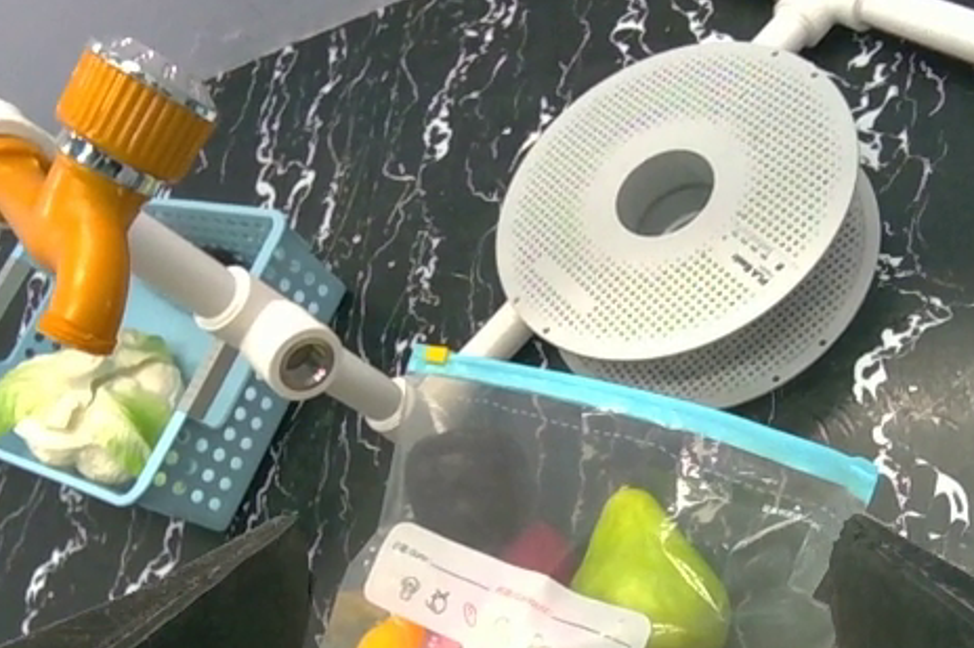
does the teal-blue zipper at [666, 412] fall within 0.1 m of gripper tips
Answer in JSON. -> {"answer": false}
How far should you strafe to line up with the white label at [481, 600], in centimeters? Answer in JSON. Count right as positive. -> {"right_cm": -3.6}
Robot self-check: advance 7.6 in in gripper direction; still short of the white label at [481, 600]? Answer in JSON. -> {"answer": false}
